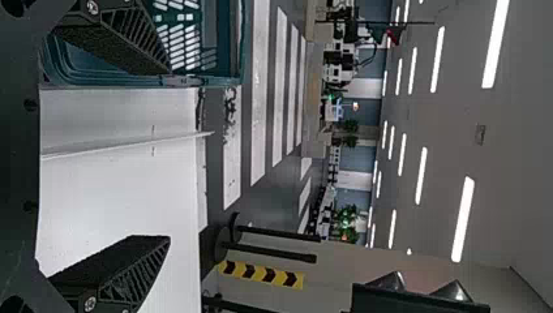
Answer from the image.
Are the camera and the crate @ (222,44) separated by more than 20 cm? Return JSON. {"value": true}
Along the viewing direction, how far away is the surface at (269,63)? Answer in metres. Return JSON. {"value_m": 3.635}
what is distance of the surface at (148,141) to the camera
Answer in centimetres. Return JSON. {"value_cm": 43.8}
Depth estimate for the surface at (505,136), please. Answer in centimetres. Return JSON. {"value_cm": 300.3}
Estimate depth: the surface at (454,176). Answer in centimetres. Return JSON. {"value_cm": 428.2}
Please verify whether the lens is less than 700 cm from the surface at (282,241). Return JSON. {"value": true}
